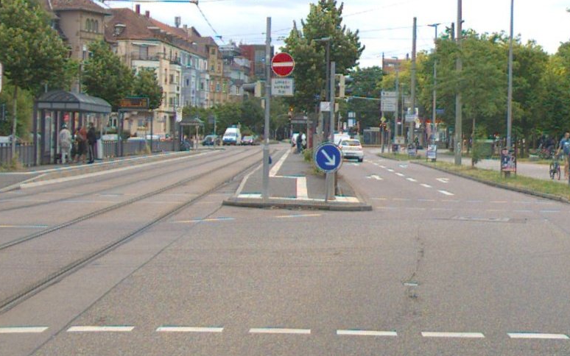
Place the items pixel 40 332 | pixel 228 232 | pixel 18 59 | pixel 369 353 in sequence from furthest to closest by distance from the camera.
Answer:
1. pixel 18 59
2. pixel 228 232
3. pixel 40 332
4. pixel 369 353

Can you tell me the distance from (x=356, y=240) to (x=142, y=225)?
4759 millimetres

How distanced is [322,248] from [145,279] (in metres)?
4.83

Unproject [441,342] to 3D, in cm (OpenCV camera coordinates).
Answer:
(120, 121, 914)

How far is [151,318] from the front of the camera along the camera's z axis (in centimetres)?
1040

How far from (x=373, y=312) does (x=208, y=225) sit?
37.1 feet

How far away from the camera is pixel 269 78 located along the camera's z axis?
31116 mm

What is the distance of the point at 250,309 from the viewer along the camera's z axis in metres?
11.1

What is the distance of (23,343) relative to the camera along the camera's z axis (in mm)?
9181

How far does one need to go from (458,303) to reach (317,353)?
3377mm

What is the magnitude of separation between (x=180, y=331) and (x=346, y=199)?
22.5m

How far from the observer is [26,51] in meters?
43.6

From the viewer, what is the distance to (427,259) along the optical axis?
637 inches

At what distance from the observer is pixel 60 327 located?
32.3ft

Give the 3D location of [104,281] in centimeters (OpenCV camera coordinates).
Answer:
(-190, 105, 1309)

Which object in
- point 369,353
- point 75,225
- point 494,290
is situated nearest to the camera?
point 369,353

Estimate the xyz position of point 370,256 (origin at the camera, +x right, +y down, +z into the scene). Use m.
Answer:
(1.16, 1.03, 16.38)

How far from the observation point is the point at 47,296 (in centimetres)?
1193

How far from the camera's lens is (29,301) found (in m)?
11.5

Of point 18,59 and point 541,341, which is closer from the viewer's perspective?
point 541,341

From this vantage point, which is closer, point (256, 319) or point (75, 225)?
point (256, 319)

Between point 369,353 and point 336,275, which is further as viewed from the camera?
point 336,275

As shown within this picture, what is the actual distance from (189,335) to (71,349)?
99 centimetres
